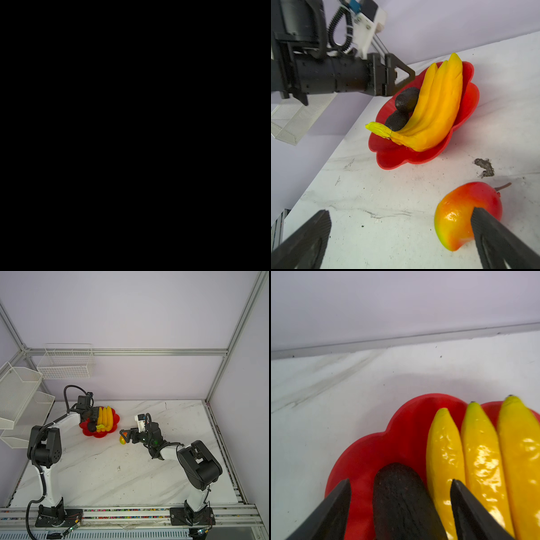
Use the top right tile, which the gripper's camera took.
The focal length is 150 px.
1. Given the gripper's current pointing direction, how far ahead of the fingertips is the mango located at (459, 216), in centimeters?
around 4.2 centimeters
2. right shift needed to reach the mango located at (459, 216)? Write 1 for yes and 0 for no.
1
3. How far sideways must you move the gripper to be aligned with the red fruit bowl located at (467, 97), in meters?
right 0.121 meters
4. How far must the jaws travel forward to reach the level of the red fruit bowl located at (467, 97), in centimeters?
around 19.3 centimeters
